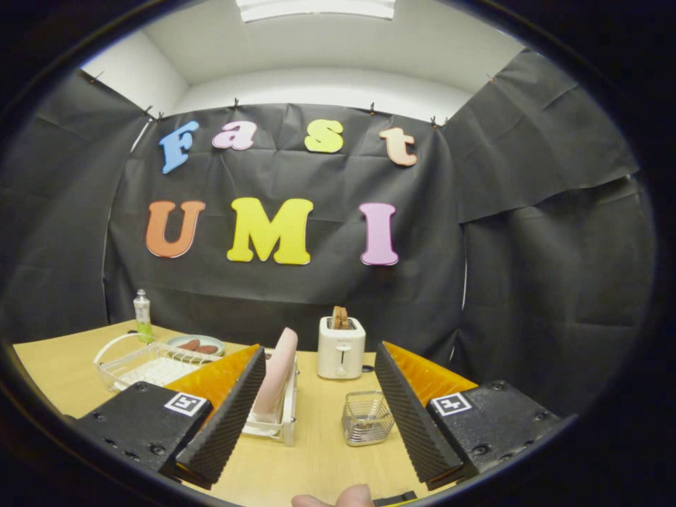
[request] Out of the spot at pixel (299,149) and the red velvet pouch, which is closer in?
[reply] not in this picture
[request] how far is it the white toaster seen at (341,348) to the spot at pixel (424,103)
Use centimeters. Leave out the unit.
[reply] 165.4
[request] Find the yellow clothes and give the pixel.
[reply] no yellow clothes in this image
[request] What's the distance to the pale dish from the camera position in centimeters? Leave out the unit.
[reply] 57.7
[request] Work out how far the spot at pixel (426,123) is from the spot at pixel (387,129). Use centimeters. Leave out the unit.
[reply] 28.7
